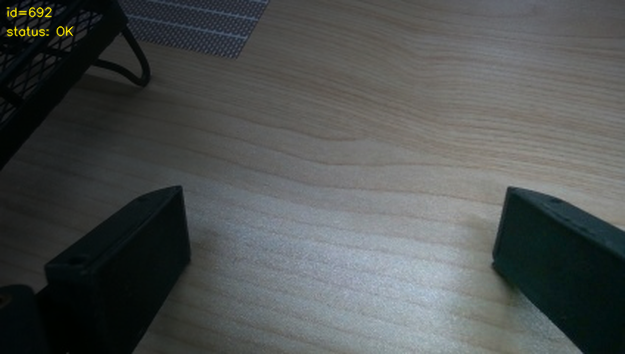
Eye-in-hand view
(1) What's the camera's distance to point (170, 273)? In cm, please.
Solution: Depth: 7.6 cm.
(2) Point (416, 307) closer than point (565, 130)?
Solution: Yes.
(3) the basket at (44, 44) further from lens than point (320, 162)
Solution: No.
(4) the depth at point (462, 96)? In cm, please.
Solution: Around 12.3 cm.
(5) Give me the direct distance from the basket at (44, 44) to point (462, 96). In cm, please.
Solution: Somewhere around 13.2 cm.
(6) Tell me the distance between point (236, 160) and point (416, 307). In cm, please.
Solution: I'd say 7.3 cm.
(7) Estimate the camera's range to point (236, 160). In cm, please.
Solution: 11.2 cm, roughly.
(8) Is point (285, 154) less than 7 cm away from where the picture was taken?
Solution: No.
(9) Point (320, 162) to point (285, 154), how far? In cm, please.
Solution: approx 1.3 cm
